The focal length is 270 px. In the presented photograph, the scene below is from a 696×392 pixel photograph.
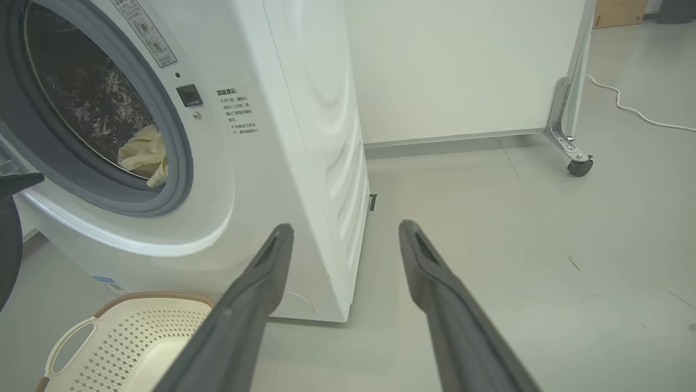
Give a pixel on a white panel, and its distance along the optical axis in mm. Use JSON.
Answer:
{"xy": [462, 65], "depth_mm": 701}

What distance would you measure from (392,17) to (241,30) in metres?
0.560

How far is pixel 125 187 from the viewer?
0.436 m

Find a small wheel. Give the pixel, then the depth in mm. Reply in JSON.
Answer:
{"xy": [580, 166], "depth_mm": 688}

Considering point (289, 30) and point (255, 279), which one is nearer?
point (255, 279)

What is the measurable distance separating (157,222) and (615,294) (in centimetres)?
80.0

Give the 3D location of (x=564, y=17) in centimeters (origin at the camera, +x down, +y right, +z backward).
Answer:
(-43.5, 52.9, -62.9)

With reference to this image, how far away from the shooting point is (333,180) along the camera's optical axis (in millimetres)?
431

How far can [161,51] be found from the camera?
0.816 feet

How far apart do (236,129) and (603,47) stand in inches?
74.82

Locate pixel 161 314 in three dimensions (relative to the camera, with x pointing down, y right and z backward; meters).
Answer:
(0.231, -0.362, -0.515)

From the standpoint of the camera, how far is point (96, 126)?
0.465m

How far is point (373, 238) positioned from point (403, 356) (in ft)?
0.872

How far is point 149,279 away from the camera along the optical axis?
0.516 m

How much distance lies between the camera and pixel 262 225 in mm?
352

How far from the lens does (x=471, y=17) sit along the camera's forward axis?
63.8 cm

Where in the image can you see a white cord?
[630, 109]

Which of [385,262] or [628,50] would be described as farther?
[628,50]

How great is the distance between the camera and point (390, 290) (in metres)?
0.543

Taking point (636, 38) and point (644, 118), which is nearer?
point (644, 118)
